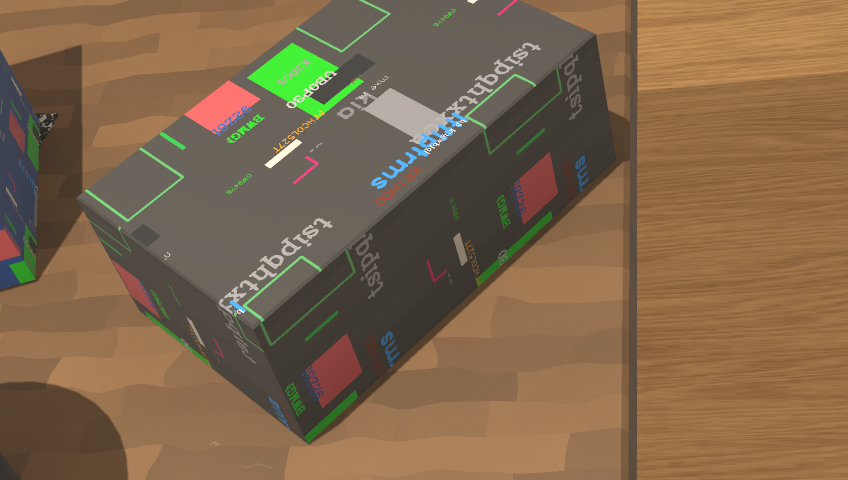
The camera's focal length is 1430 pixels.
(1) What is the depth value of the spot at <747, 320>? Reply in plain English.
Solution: About 1.36 m from the camera.
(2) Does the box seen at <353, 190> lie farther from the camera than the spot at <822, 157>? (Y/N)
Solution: N
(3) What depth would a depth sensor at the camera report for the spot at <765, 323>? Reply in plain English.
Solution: Its depth is about 1.36 m.
